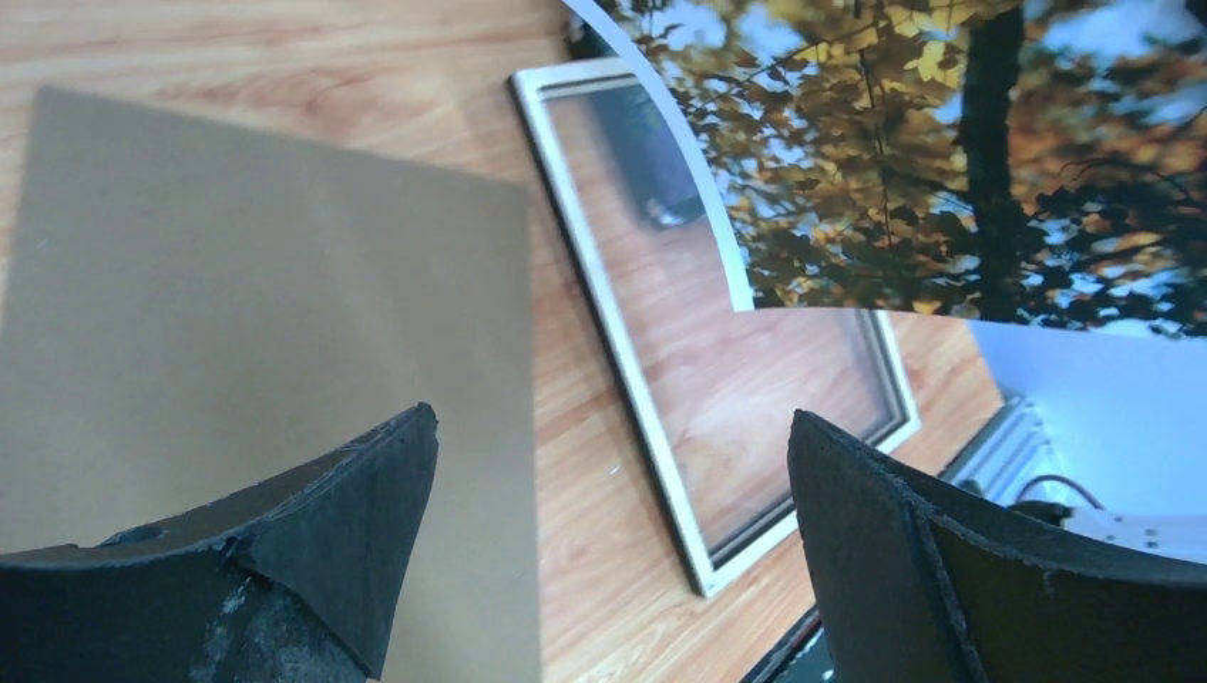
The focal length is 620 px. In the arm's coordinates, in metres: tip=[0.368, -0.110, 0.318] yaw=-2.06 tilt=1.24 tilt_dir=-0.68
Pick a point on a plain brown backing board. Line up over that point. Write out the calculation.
Plain brown backing board: at (265, 292)
Spot straight below the gripper: (381, 489)
Gap right in the image ≈ -0.087 m
Gap up in the image ≈ 0.118 m
Image right, in the arm's axes = (cos(yaw), sin(yaw)) = (cos(-2.06), sin(-2.06)) = (-0.470, -0.883)
Image up, in the arm's axes = (-sin(yaw), cos(yaw)) = (0.883, -0.470)
Move = gap right × image right + gap up × image up = -0.087 × (-0.470, -0.883) + 0.118 × (0.883, -0.470) = (0.145, 0.021) m
Goal = tip + move = (0.368, -0.110) + (0.145, 0.021) = (0.513, -0.089) m
Length of the move = √(0.145² + 0.021²) = 0.147 m
Lined up already (within 0.02 m)? 0.147 ≥ 0.02, so no
